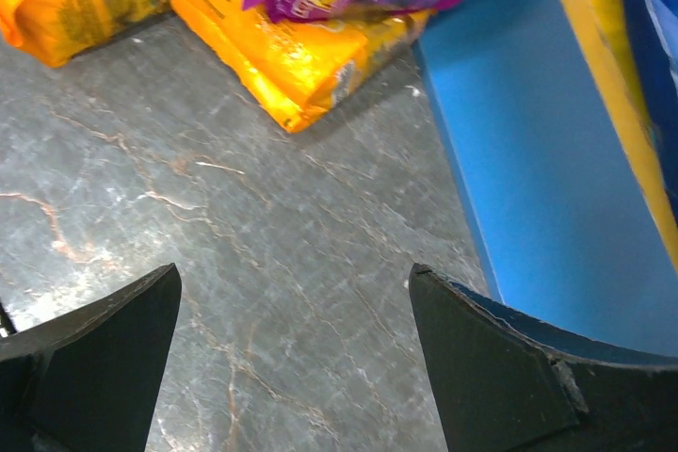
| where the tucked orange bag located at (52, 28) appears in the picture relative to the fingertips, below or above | above |
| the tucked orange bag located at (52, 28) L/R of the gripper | left |
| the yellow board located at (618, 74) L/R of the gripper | right |
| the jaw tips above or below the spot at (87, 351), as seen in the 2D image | above |
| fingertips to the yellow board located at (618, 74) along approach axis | 9 centimeters |
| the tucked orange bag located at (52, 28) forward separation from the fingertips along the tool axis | 18 centimeters |
